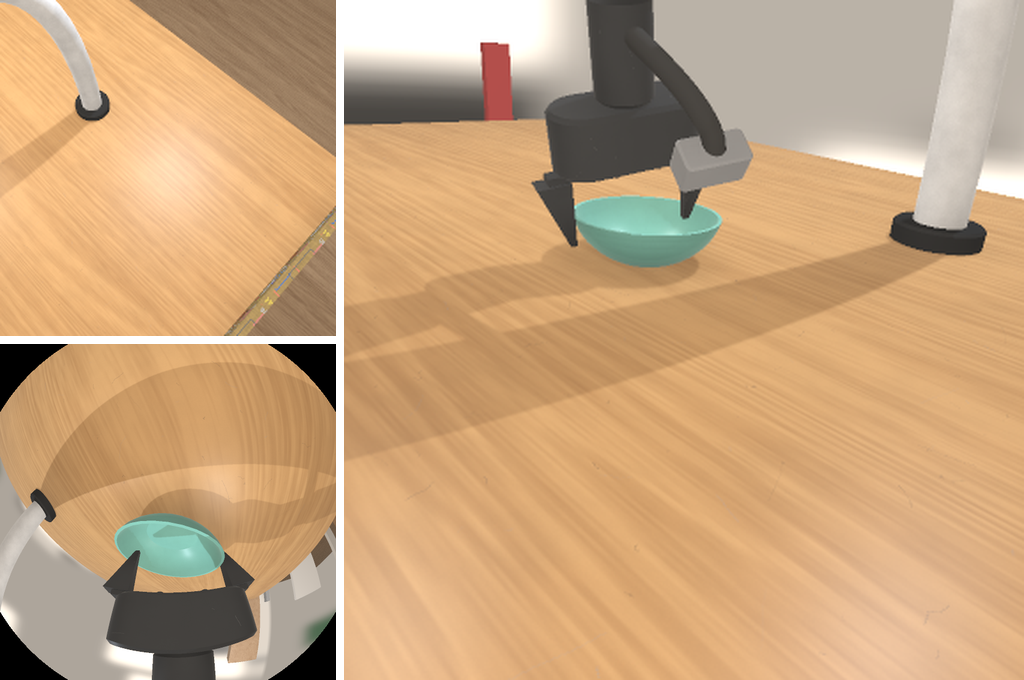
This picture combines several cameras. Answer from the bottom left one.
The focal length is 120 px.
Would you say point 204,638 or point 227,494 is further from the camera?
point 227,494

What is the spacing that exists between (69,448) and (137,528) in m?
0.126

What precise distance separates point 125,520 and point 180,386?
0.154 meters

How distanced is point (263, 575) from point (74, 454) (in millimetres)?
446

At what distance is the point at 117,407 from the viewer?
6.4 centimetres

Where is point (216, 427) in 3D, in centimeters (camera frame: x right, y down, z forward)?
(3.4, -5.9, 6.7)

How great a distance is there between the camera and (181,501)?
0.384 ft

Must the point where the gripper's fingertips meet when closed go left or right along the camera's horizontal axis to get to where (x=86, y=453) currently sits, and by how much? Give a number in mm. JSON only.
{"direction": "left", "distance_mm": 97}

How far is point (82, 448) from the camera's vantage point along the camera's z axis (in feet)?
0.300

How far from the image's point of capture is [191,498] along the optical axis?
112mm

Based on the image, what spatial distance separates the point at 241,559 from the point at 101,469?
0.796 feet

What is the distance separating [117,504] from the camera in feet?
0.448

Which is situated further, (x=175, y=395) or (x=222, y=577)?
(x=222, y=577)

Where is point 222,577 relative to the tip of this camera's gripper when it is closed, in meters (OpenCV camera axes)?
(0.117, 0.108, 0.098)

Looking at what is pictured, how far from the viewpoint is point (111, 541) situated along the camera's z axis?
0.205 meters

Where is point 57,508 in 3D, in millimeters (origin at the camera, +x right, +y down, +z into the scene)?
(-230, -7, 181)

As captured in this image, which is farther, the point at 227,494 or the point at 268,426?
the point at 227,494

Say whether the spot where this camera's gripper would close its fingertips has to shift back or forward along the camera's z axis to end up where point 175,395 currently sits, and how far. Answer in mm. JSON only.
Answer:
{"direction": "back", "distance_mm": 86}

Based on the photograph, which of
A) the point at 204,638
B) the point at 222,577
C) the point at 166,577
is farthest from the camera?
the point at 166,577

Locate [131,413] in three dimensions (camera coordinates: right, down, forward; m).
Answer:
(-0.028, -0.075, 0.068)

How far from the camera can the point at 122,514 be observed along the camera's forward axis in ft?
0.482

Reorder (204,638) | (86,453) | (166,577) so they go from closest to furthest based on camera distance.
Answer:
(204,638) < (86,453) < (166,577)

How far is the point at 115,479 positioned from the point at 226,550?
0.172 metres

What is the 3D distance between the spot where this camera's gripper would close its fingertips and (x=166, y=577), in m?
0.193

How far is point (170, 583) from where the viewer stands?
0.328 metres

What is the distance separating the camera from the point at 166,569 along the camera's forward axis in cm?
17.1

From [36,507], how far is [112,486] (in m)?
0.227
